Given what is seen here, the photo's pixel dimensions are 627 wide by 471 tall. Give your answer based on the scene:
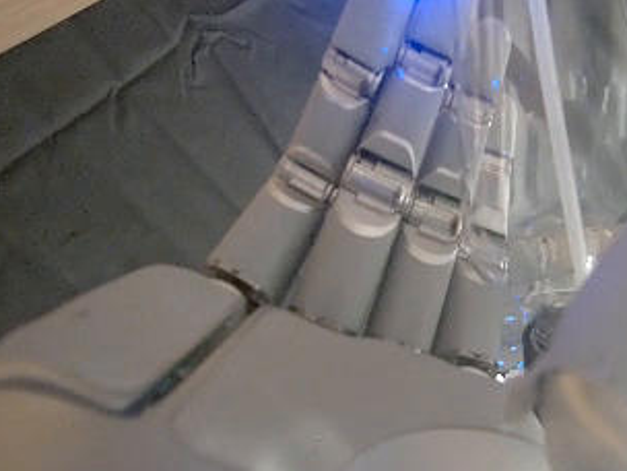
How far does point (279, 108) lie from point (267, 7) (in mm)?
125

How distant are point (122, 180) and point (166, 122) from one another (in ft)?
0.281

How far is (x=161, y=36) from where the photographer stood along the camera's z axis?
638mm

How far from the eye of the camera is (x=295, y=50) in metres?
0.689

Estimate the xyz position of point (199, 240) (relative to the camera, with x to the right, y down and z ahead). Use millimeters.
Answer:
(-149, 7, 700)

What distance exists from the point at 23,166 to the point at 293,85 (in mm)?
330

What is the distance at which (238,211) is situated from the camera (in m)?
0.708

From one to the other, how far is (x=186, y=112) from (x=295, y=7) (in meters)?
0.204

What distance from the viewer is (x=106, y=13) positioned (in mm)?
617

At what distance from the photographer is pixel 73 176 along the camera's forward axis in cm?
64.0

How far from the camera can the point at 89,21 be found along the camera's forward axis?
614mm

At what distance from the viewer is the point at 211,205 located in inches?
27.36

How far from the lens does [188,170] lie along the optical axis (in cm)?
67.7

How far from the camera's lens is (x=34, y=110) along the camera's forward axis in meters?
0.616

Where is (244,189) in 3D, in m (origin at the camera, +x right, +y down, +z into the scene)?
(-0.090, -0.061, 0.705)

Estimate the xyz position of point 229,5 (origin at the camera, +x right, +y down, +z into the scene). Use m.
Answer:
(-0.101, -0.281, 0.654)
